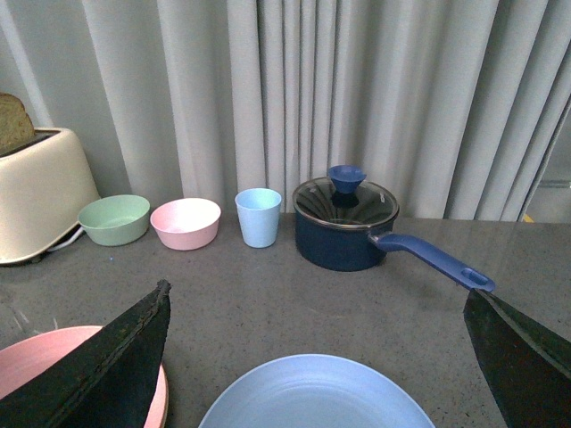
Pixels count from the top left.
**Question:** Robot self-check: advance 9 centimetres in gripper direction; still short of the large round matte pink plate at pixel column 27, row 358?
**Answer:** yes

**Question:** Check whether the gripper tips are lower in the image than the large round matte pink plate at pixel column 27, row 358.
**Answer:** no

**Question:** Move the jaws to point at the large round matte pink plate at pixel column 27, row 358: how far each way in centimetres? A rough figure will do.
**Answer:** 28 centimetres to the left and 25 centimetres down

